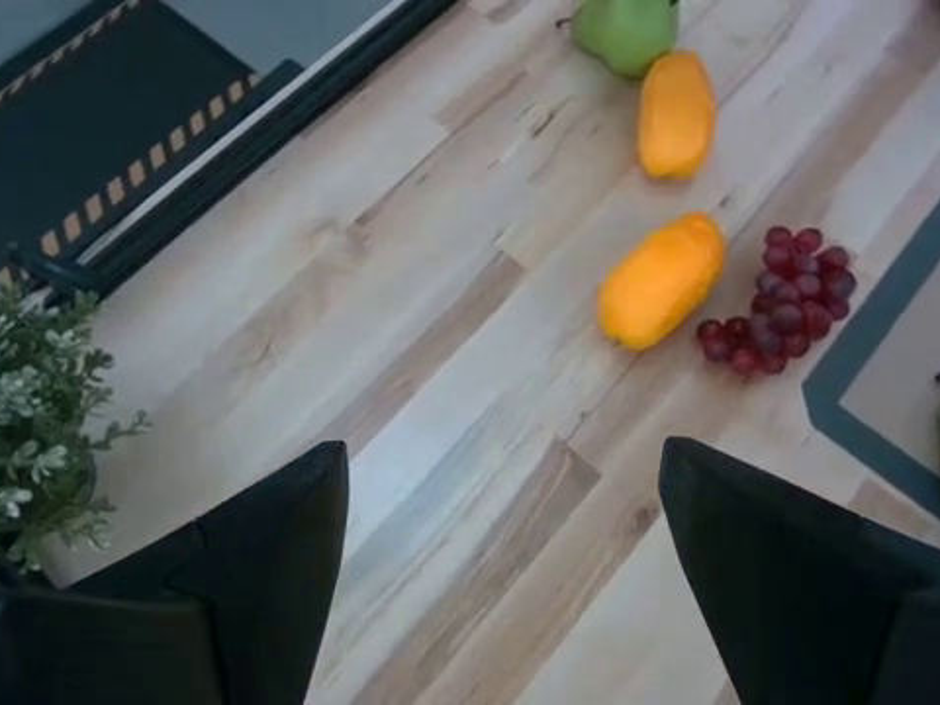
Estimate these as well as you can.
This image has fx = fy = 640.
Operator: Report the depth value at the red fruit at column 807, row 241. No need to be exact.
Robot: 17 inches from the camera.
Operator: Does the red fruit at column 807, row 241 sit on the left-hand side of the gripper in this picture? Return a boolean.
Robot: false
